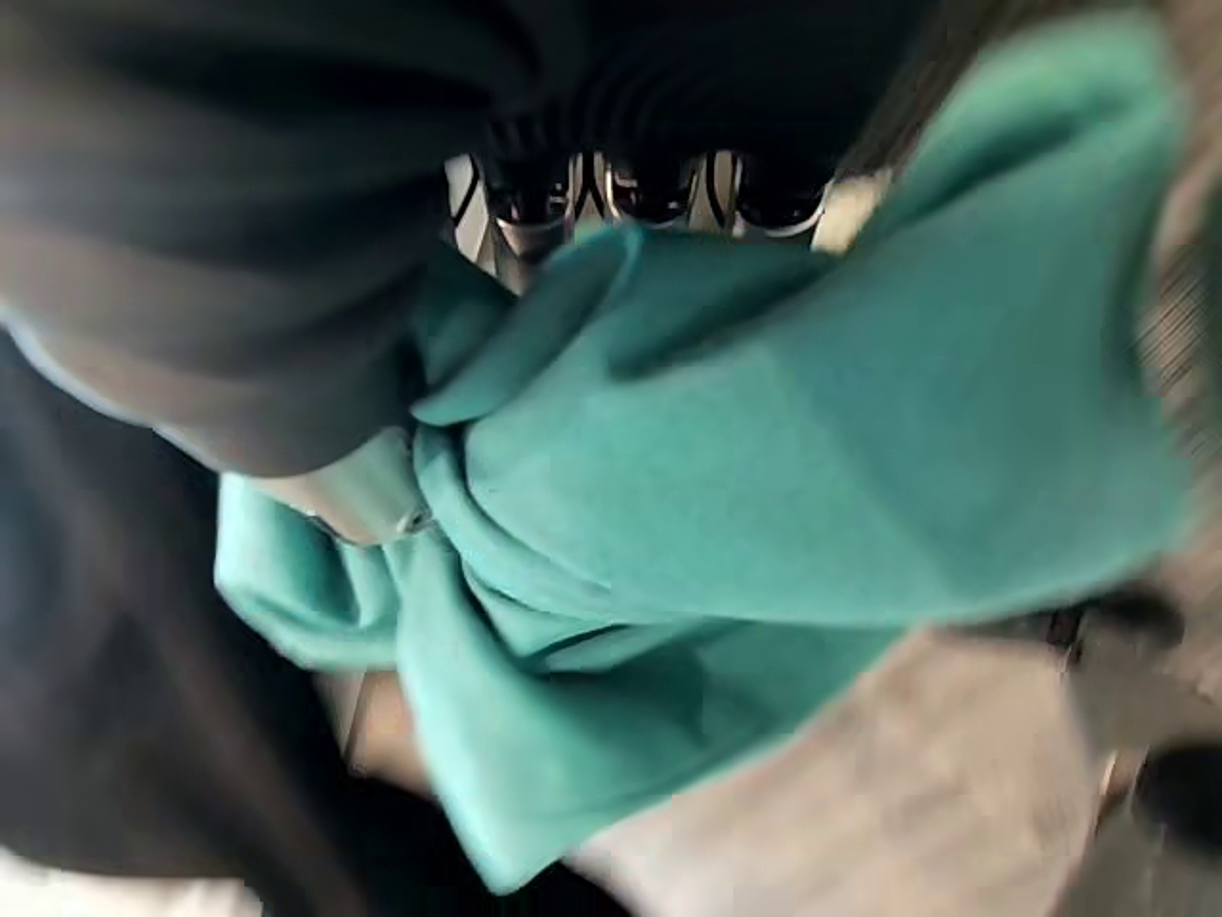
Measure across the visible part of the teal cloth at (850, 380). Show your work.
Real size: about 15.9 cm
Edge pixels: (300, 660), (1154, 226)
Size in the image = sqrt((1154 - 300)^2 + (660 - 226)^2) = 958 px
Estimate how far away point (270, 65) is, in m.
0.043
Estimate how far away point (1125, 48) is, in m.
0.063
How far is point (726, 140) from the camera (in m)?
0.076
